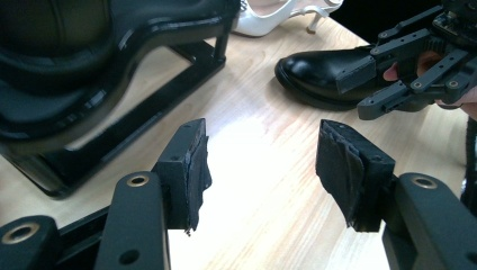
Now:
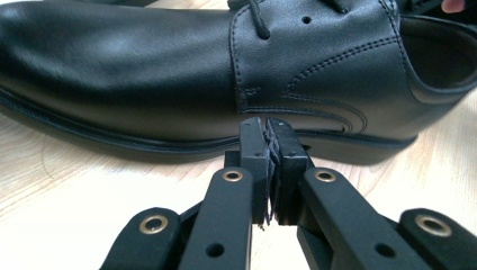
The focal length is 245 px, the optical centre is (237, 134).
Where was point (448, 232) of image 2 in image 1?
on the gripper
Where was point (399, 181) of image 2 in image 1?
hidden
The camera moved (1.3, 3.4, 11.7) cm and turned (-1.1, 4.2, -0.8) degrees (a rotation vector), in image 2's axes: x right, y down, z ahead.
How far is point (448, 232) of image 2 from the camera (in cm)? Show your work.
In image 1: it moves with the camera, so can't triangulate
Depth ≈ 5.3 cm
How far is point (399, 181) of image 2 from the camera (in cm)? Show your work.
In image 1: hidden, so can't triangulate
Depth ≈ 19.8 cm
